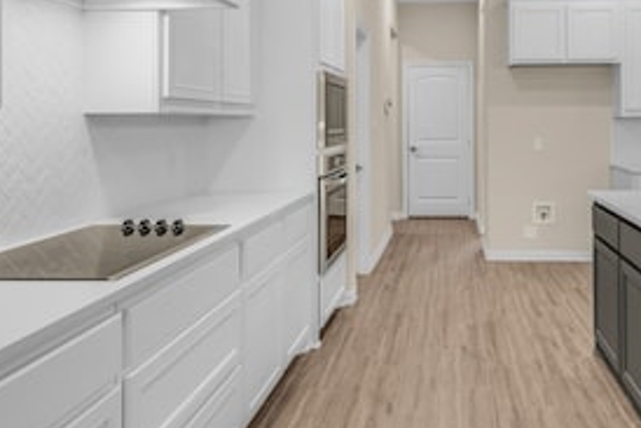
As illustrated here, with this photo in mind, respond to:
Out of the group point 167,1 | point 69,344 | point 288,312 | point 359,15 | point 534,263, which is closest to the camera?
point 69,344

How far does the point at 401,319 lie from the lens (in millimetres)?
3947

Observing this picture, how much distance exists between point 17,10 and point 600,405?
280cm

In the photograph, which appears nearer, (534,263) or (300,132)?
(300,132)

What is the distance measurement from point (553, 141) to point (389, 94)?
228 cm

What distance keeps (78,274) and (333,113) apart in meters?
2.18

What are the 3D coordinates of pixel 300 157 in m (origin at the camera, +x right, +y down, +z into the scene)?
(-0.08, -0.35, 3.45)

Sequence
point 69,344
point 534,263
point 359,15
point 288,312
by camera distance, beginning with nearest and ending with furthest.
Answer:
point 69,344, point 288,312, point 359,15, point 534,263

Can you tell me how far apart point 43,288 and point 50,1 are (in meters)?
1.19

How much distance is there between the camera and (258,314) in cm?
266

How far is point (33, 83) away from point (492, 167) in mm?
3918

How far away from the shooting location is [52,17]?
2275mm

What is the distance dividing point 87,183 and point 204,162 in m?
1.02

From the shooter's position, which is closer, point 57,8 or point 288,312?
point 57,8

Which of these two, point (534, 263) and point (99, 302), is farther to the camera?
point (534, 263)

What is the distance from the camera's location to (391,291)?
4.57 meters

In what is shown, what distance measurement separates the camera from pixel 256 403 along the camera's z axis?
107 inches

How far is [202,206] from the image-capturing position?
118 inches

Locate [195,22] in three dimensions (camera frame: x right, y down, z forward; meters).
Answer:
(-0.54, -0.89, 2.67)

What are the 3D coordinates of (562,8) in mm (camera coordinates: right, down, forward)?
(2109, -1786, 4506)

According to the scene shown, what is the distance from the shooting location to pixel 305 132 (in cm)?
342

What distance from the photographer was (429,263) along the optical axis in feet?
17.7

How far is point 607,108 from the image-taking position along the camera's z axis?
15.9 ft
